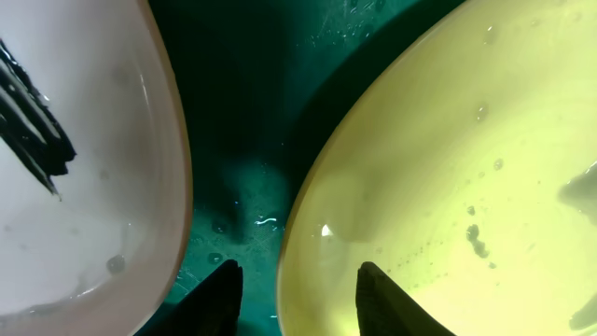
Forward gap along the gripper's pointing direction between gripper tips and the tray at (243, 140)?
~0.011 m.
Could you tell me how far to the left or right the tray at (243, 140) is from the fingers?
0.015 m left.
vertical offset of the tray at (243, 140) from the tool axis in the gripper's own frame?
0.041 m up.
